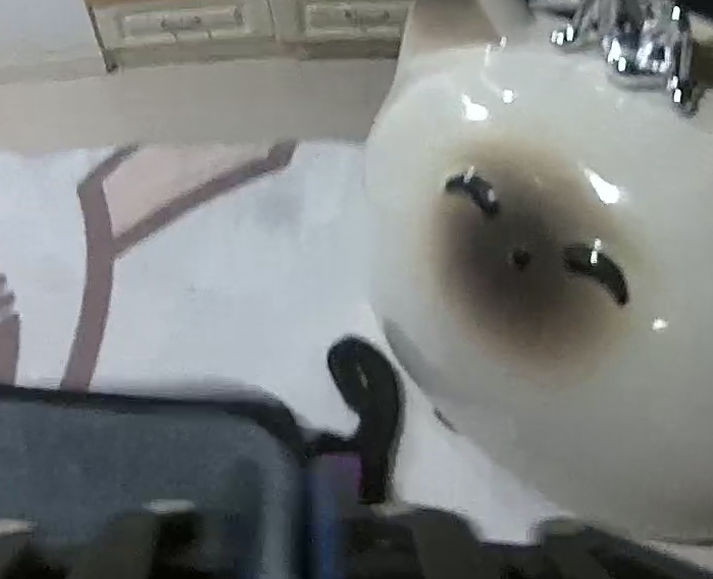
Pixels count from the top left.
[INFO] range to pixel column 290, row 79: 73.3 inches
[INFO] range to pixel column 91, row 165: 13.5 inches
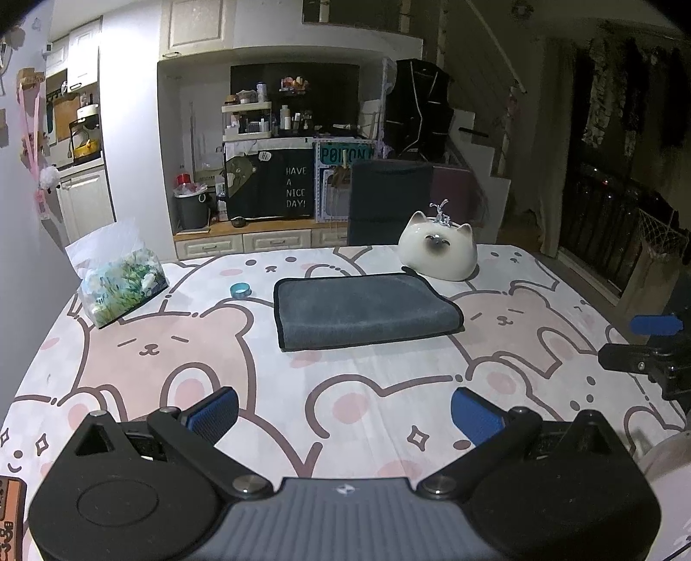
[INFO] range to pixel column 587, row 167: 83.5 inches
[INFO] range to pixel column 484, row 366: 18.2 inches
